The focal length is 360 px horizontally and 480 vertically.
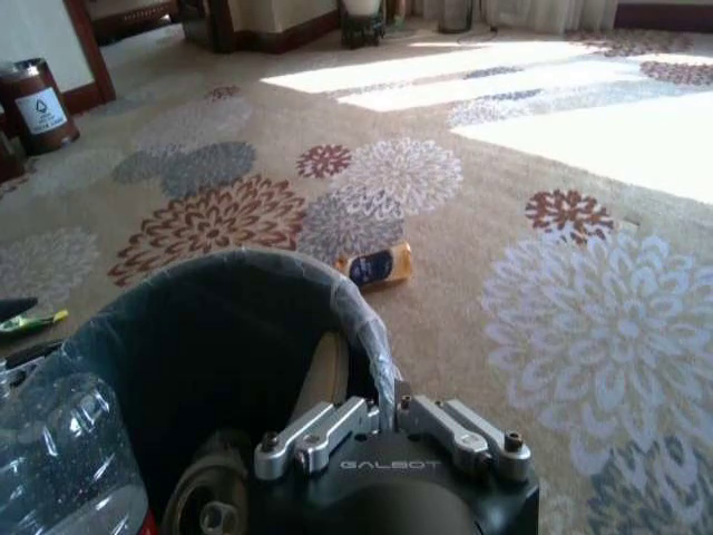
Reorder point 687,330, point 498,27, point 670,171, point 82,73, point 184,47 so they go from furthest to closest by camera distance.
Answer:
1. point 184,47
2. point 498,27
3. point 82,73
4. point 670,171
5. point 687,330

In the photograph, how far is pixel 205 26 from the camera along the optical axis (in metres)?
2.64

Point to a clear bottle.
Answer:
[62, 461]

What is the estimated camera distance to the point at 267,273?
0.779ft

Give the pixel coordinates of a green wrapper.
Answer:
(27, 321)

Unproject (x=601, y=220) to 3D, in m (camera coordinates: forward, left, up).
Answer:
(0.958, -0.628, 0.108)

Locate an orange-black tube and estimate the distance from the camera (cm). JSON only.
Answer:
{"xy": [378, 266], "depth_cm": 84.6}

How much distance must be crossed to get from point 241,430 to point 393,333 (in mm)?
526

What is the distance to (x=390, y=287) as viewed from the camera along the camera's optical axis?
34.55 inches

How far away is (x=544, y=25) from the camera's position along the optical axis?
2161mm

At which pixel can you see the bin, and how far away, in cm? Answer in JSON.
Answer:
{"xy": [213, 336], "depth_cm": 25.6}

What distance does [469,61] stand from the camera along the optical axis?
1925mm

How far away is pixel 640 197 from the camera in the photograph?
1004 millimetres

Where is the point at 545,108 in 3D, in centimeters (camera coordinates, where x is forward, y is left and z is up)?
(144.8, -72.7, 49.5)

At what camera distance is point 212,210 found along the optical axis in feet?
3.91

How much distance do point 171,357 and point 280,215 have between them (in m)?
0.91

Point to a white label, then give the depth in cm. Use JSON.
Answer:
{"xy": [46, 106], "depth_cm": 164.1}

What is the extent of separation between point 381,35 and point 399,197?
1.60 m

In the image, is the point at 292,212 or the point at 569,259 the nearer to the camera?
the point at 569,259

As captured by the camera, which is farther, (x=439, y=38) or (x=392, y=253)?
(x=439, y=38)

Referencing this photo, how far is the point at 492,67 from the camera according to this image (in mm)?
1817

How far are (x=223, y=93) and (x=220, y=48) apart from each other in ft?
2.63
